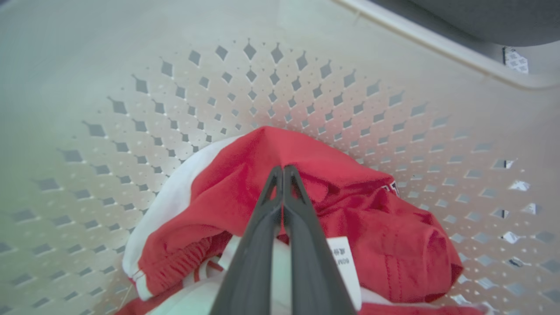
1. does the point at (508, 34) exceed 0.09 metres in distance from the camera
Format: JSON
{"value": true}
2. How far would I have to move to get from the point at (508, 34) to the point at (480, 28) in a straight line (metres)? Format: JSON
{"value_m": 0.028}
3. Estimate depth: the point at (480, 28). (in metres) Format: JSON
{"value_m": 0.219}
